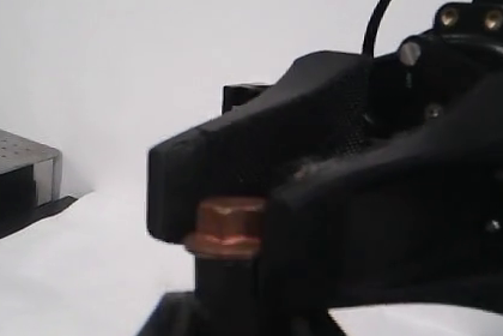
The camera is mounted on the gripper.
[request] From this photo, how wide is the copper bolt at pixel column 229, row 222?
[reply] 1.2 cm
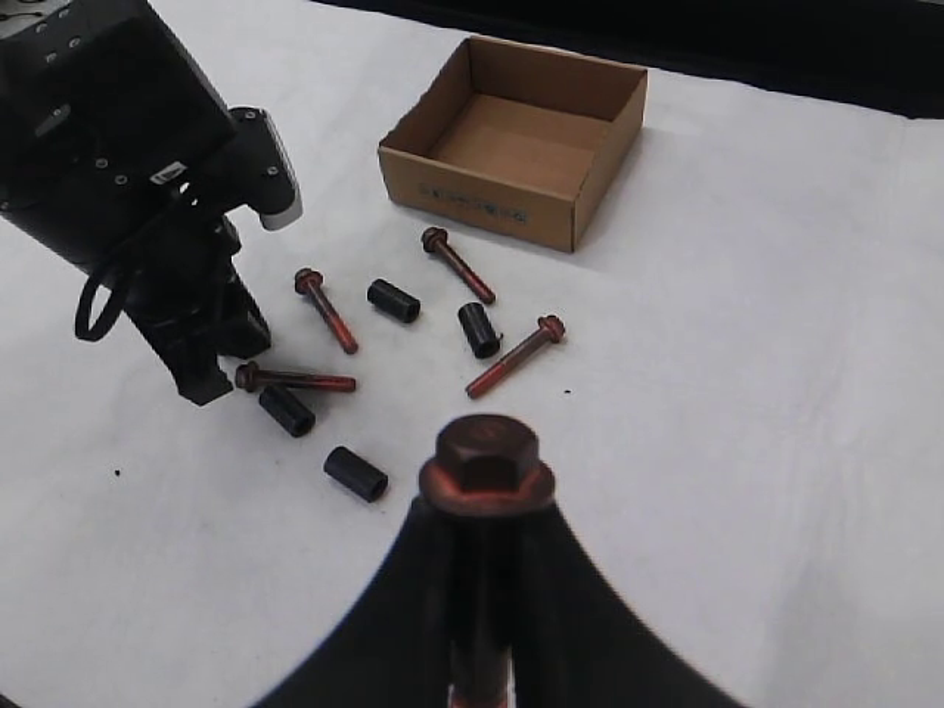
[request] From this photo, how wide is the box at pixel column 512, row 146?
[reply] 15.6 cm
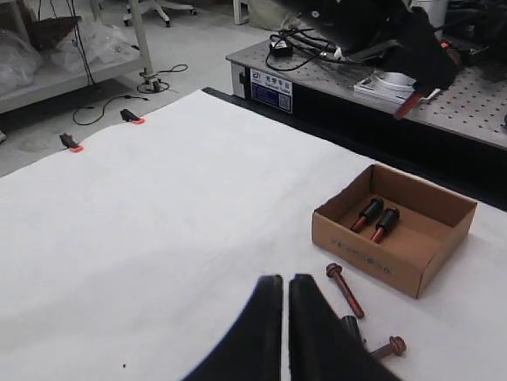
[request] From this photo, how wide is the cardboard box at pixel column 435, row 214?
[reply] 15.2 cm
